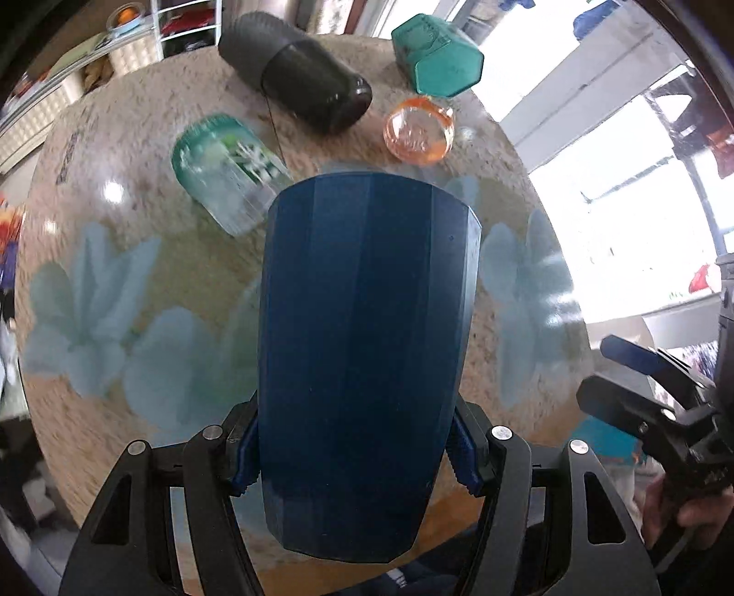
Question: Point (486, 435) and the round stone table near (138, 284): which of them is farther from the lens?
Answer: round stone table near (138, 284)

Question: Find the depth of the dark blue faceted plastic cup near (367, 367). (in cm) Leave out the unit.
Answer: 6

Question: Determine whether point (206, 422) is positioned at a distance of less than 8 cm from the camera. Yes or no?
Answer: no

